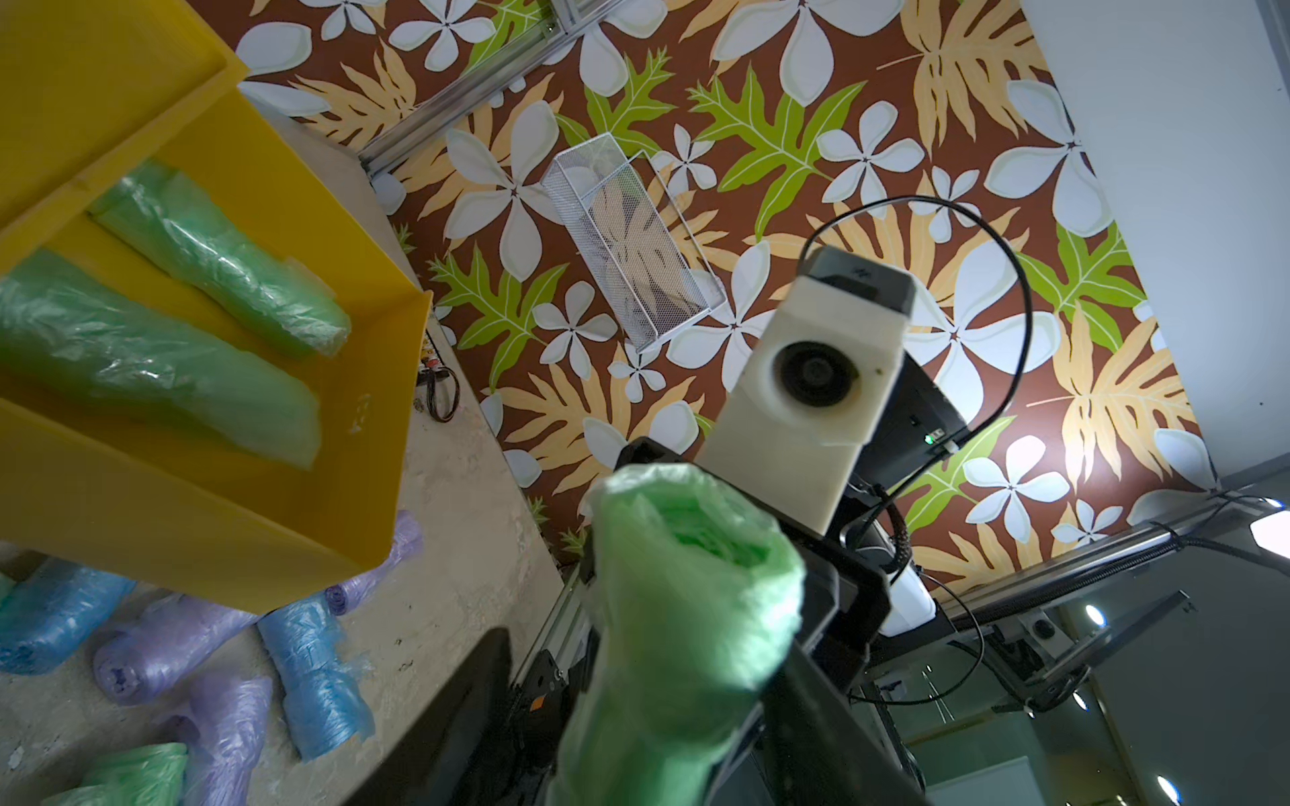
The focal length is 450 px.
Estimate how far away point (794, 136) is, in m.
0.678
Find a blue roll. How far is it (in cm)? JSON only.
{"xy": [328, 714], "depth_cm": 31.0}
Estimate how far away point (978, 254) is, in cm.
66.5
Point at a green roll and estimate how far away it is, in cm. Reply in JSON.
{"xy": [141, 371], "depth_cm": 16.0}
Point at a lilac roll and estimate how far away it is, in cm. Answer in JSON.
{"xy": [177, 633], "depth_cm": 25.4}
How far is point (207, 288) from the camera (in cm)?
21.3
